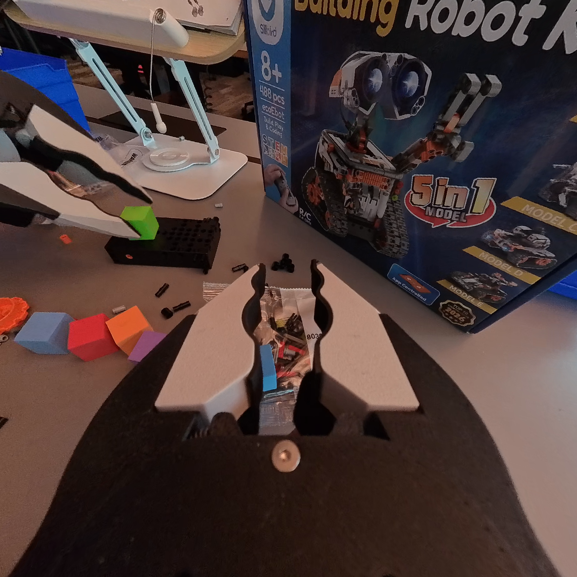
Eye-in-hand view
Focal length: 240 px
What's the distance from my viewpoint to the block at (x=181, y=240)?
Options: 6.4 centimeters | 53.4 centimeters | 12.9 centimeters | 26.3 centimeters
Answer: 26.3 centimeters
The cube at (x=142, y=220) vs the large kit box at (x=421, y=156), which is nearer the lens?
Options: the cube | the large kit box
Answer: the large kit box
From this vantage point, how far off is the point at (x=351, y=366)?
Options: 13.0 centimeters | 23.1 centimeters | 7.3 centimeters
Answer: 7.3 centimeters
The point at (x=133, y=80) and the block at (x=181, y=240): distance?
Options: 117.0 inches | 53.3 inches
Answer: 117.0 inches
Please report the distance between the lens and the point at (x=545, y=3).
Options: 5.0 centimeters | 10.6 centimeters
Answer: 10.6 centimeters
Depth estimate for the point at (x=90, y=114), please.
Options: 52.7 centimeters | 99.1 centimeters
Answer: 52.7 centimeters
